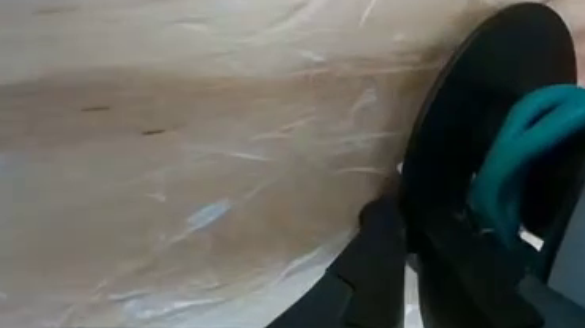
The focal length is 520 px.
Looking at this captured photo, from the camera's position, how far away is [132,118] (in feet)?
0.254

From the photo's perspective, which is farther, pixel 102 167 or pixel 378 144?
pixel 378 144

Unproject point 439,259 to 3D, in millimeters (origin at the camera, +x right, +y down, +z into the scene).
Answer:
(22, 14, 76)

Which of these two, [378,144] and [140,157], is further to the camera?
[378,144]

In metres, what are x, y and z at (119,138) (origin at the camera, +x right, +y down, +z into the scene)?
(-0.025, -0.004, 0.078)

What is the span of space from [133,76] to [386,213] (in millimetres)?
50

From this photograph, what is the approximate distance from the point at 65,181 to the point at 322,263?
0.174ft

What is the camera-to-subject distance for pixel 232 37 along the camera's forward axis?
0.081m

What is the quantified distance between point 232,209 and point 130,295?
0.069 feet

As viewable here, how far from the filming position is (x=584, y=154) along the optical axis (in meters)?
0.095

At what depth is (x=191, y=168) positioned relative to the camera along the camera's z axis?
0.280ft

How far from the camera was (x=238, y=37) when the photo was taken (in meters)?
0.082

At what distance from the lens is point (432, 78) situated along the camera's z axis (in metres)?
0.107

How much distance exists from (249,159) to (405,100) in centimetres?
3.6

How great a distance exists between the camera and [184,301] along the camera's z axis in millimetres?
94

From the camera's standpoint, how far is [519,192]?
102 millimetres

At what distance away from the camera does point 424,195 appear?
10.5 centimetres

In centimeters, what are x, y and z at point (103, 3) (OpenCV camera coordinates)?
(-2.5, -2.1, 7.0)

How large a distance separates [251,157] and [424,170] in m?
0.037

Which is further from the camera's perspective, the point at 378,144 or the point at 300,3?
the point at 378,144
